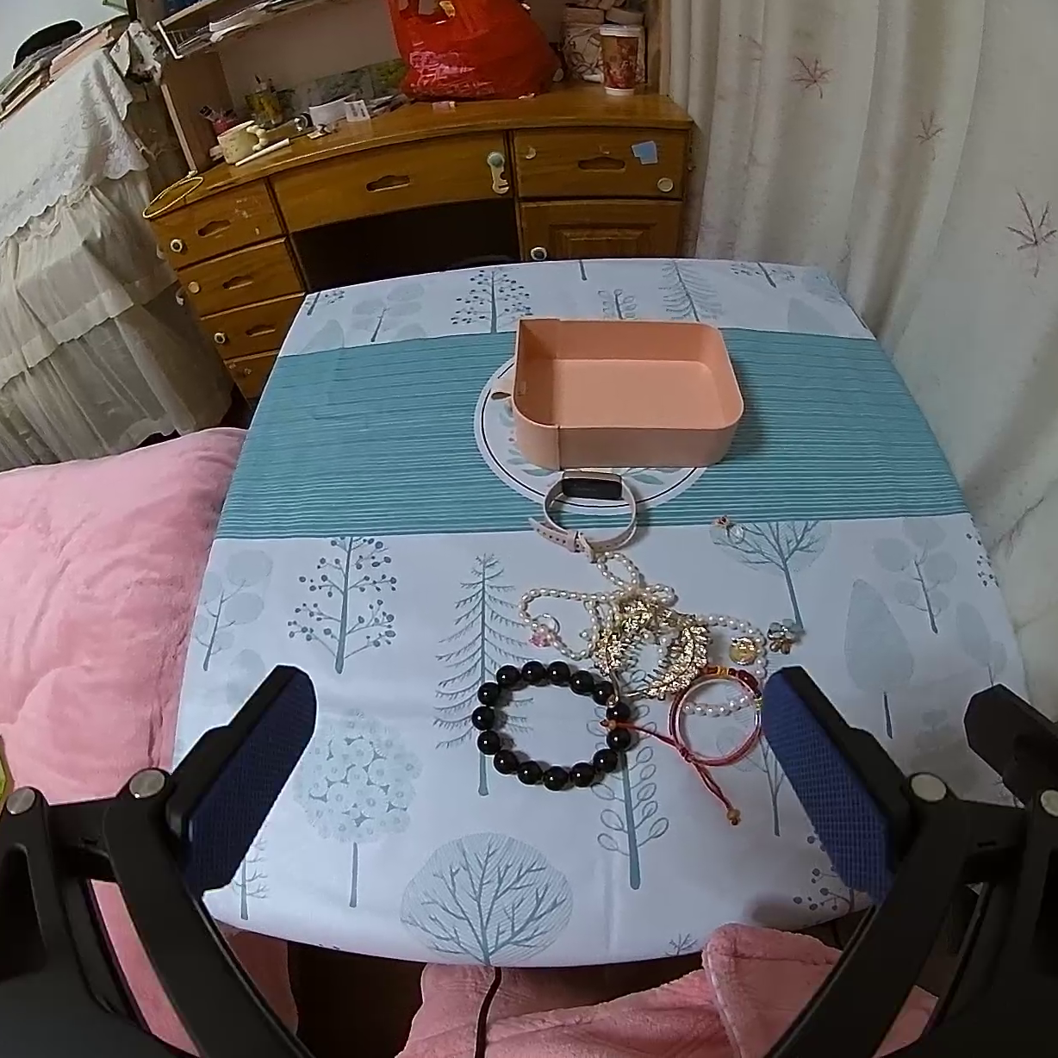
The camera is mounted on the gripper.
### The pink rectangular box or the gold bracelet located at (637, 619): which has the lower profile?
gold bracelet

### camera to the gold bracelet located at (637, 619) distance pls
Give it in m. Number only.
0.330

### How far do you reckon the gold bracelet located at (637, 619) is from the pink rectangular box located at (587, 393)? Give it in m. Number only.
0.207

